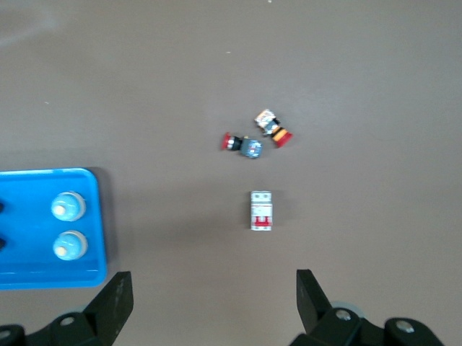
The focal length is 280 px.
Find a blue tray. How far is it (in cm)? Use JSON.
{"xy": [29, 227], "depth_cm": 62.7}
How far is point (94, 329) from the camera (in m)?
0.110
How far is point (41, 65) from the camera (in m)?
0.587
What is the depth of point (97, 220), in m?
0.587
